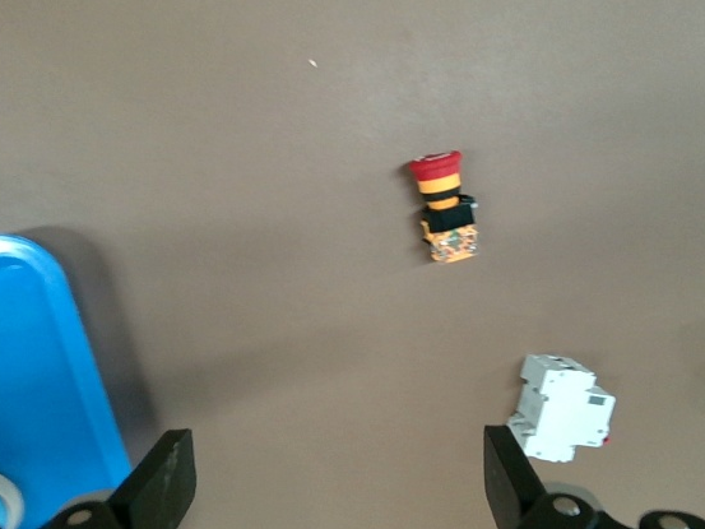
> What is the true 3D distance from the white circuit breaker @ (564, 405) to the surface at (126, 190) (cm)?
~36.4 cm
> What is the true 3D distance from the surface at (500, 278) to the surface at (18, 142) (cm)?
~35.9 cm
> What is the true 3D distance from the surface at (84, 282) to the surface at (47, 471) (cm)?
~14.6 cm
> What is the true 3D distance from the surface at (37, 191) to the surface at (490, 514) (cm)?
~44.2 cm
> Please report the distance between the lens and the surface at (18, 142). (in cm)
~33.3 cm
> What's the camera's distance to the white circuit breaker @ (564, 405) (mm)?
~383 mm
